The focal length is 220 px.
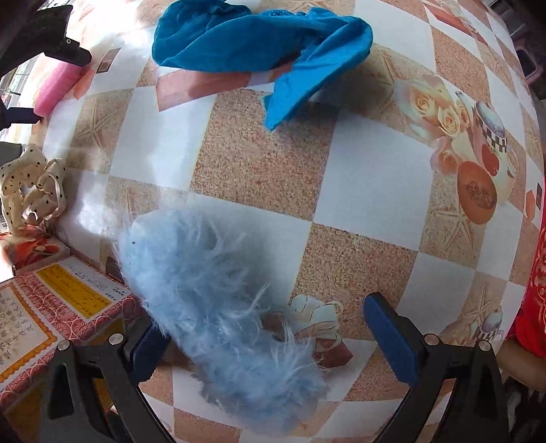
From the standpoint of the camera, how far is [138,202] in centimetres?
11.1

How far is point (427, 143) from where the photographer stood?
98 millimetres

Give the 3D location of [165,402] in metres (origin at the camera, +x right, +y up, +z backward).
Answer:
(-0.100, -0.165, -0.128)

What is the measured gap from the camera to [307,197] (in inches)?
4.16

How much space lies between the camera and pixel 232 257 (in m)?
0.110

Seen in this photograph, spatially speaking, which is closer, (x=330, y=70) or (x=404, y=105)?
(x=330, y=70)

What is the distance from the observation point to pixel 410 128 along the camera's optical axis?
0.098 meters

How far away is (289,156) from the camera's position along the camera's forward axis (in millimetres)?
104

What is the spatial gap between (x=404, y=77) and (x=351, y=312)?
148 mm

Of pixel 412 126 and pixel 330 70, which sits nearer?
pixel 330 70

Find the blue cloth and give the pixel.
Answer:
(256, 39)

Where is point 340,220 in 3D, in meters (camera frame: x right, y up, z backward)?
(0.034, 0.001, -0.106)

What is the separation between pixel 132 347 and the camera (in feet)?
0.205

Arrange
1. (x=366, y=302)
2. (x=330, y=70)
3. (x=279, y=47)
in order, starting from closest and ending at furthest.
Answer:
(x=330, y=70), (x=279, y=47), (x=366, y=302)

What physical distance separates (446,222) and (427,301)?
0.052 meters

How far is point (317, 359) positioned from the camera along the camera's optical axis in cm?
11.4

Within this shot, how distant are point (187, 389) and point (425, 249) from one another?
199 millimetres

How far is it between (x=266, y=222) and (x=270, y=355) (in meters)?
0.070
